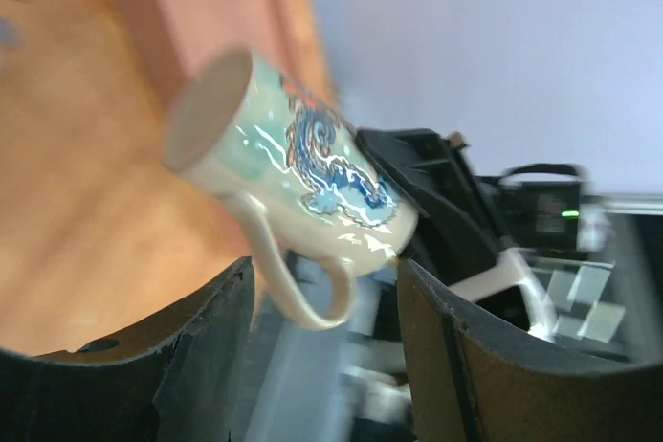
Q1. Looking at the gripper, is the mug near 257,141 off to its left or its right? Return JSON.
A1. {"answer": "left"}

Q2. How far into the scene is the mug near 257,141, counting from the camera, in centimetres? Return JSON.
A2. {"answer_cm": 18.4}

